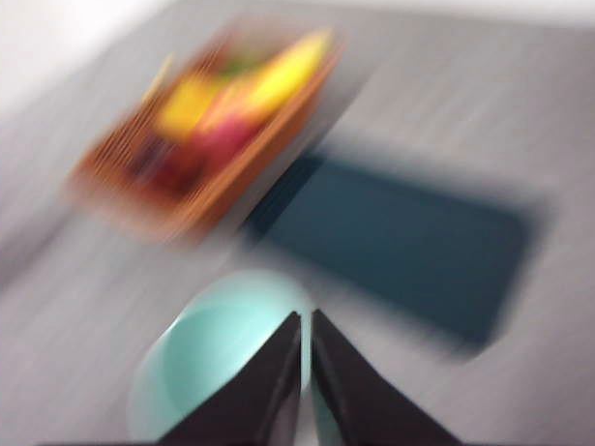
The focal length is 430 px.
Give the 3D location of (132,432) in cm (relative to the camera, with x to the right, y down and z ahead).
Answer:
(-13.3, 16.9, 35.6)

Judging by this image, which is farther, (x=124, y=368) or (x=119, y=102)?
(x=119, y=102)

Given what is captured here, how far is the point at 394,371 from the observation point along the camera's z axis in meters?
0.343

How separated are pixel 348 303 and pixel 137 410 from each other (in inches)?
7.80

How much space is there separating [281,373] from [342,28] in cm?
68.4

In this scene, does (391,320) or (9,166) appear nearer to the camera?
(391,320)

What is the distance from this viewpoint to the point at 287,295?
407 mm

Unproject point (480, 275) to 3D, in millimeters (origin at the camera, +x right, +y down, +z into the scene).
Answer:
(157, 45, 374)

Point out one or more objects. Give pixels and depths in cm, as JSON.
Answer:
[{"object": "green bowl", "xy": [213, 352], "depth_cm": 36.6}]

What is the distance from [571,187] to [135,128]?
1.550 feet

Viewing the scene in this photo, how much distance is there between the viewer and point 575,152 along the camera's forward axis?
44.2cm

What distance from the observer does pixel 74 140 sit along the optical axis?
0.633m

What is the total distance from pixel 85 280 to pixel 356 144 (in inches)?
13.12

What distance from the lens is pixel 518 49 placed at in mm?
563

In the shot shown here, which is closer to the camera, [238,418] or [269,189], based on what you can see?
[238,418]

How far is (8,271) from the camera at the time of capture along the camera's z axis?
49.6 cm

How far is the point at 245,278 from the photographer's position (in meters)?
0.428

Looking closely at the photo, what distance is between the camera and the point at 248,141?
1.629 ft
